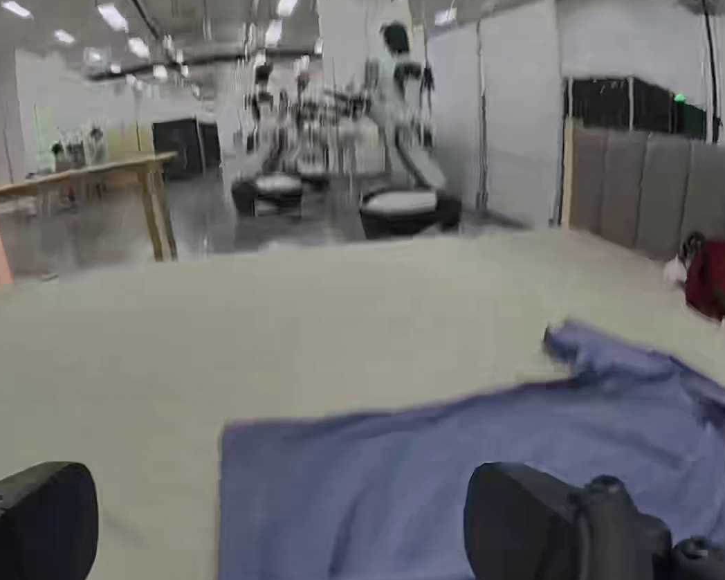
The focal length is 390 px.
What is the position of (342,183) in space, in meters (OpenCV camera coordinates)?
(-0.231, -1.392, 5.019)

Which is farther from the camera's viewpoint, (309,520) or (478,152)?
(478,152)

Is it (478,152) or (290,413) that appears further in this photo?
(478,152)

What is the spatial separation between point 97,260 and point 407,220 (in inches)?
101.59

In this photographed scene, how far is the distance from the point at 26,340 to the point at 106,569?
578 mm

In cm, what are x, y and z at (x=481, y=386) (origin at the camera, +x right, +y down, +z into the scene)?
(16.1, 12.6, 50.4)

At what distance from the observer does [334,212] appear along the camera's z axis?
3782 mm

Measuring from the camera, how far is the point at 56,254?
10.311 ft

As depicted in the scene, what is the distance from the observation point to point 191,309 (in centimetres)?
72.4

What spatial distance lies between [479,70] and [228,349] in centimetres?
358.3

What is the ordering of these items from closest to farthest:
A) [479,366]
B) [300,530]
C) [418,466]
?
[300,530] → [418,466] → [479,366]

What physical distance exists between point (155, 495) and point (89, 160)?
22.202 feet

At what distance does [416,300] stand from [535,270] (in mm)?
370

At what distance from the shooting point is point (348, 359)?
56.6 cm

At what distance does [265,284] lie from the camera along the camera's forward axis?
850mm

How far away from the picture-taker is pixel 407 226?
2.669 metres

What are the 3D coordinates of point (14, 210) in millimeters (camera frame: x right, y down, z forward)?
(-5822, -1398, 4771)

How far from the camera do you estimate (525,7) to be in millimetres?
2393

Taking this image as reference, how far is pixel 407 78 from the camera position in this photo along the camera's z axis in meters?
2.335

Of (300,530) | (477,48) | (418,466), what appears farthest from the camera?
(477,48)

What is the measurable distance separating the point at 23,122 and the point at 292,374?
720.2 centimetres

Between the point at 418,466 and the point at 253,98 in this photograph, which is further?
the point at 253,98

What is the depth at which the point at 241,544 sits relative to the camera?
275 millimetres
